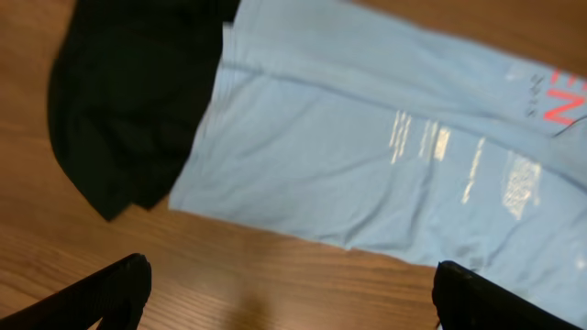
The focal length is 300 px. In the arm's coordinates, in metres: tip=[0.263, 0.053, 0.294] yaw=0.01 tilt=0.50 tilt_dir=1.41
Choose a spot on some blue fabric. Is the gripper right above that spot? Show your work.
Blue fabric: pixel (368, 152)
Going straight down, the gripper lands at: (271, 199)
Gap right in the picture ≈ 0.130 m
Gap up in the picture ≈ 0.065 m
Picture right, in the arm's axes = (cos(yaw), sin(yaw)) = (cos(0.01), sin(0.01)) = (1.000, 0.010)
Picture up, in the arm's axes = (-sin(yaw), cos(yaw)) = (-0.010, 1.000)
Move = gap right × picture right + gap up × picture up = 0.130 × (1.000, 0.010) + 0.065 × (-0.010, 1.000) = (0.129, 0.066) m
New position = tip + move = (0.263, 0.053) + (0.129, 0.066) = (0.392, 0.119) m
Distance to move = √(0.129² + 0.066²) = 0.145 m
Lined up (within 0.02 m)? 0.145 ≥ 0.02, so no
